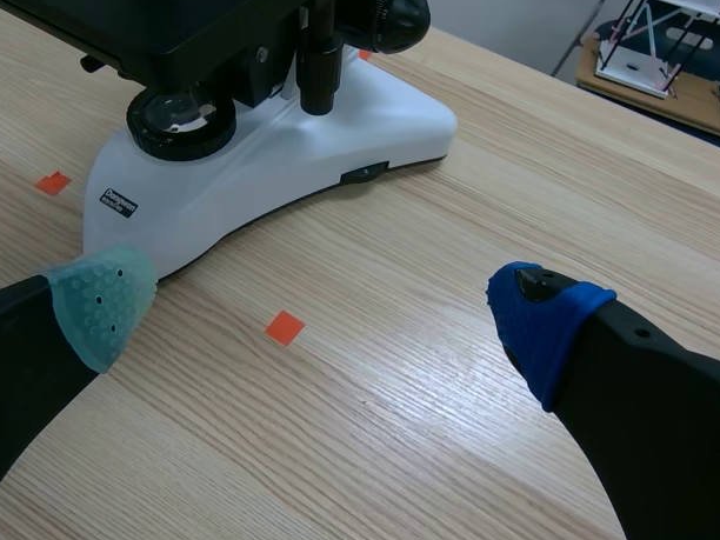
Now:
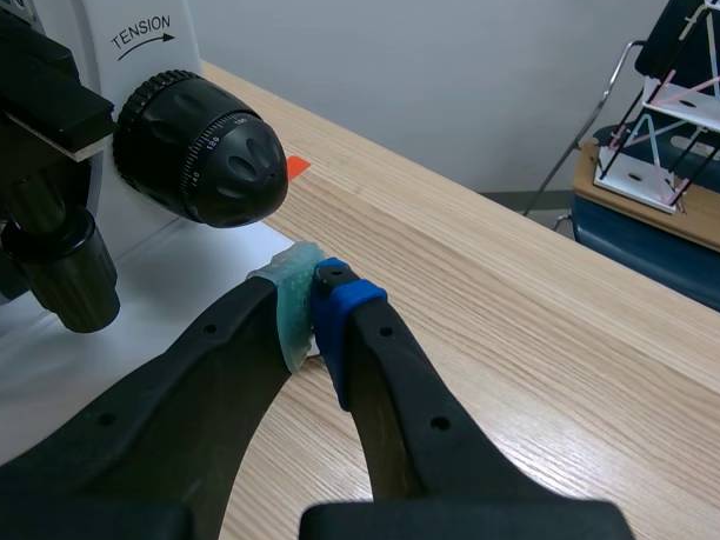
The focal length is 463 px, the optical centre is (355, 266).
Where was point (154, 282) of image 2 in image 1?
hidden
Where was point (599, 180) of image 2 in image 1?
[600, 71]
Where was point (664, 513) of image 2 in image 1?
[652, 248]
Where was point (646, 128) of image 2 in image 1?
[644, 19]
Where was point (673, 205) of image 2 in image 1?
[665, 90]
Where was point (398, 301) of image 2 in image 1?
[467, 133]
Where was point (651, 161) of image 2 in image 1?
[647, 52]
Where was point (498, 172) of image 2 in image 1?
hidden
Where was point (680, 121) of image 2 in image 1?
[676, 10]
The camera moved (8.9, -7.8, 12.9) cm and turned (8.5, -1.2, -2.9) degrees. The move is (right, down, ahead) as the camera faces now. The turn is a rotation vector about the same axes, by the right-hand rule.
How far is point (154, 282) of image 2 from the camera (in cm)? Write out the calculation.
In image 1: hidden, so can't triangulate
Depth by eye ≈ 22.4 cm
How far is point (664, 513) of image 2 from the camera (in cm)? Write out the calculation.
In image 1: (652, 248)
Lens distortion: small
Without the rotation = (652, 248) rotated by (-8.5, 1.2, 2.9) degrees = (667, 333)
Parallax in y = 333 − 513 = -180 px
Pixels from centre = 333 − 266 = 67 px
Depth = (focal length × move down − pixels from centre × move ahead) ÷ parallax = (463 × (-7.8) − 67 × 12.9) ÷ (-180) = (-3611.4 − 864.3) ÷ (-180) = -4475.7 ÷ (-180) = 24.9 cm
